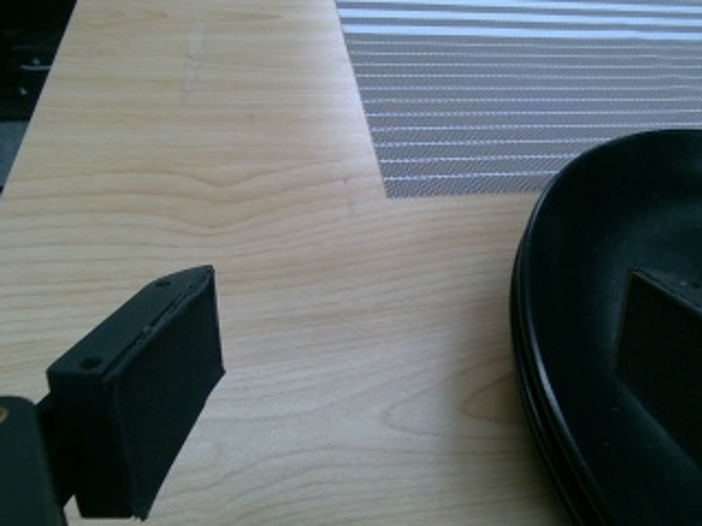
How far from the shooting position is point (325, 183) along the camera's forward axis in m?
0.229

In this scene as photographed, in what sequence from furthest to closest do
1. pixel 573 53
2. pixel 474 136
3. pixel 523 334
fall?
pixel 573 53, pixel 474 136, pixel 523 334

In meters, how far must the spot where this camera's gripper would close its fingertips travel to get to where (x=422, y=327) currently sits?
0.075

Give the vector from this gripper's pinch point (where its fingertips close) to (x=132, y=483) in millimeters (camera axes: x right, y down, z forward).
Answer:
(-46, 23, -46)

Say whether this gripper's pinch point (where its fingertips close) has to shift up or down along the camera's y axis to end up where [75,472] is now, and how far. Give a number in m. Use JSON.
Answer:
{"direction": "down", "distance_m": 0.021}

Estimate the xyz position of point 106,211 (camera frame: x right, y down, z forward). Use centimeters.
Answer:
(-10.4, -2.2, 20.9)

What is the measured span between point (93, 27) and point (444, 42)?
0.721ft

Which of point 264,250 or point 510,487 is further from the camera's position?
point 264,250

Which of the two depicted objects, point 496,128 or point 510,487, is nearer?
point 510,487

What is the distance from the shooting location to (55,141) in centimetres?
23.3

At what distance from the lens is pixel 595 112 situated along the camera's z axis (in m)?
0.282

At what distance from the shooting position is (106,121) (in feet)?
0.801

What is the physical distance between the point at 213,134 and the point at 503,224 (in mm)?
150

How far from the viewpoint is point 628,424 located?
144 millimetres

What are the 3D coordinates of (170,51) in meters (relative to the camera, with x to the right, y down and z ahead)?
(-0.107, -0.126, 0.286)

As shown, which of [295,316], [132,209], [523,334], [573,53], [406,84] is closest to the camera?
[523,334]

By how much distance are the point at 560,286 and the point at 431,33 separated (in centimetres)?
23.0

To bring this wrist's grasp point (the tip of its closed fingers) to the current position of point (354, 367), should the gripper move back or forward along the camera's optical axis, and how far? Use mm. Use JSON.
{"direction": "forward", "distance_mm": 60}

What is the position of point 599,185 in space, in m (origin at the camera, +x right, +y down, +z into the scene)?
(0.098, -0.031, 0.182)

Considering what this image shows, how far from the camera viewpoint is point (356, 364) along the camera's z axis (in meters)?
0.174

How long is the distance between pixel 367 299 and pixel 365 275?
12 millimetres

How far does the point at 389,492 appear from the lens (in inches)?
5.85

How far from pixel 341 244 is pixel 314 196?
1.21 inches

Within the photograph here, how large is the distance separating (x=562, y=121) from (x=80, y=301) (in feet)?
0.862

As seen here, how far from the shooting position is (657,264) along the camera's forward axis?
0.607 ft

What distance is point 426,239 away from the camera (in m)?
0.212

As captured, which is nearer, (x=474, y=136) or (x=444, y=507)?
(x=444, y=507)
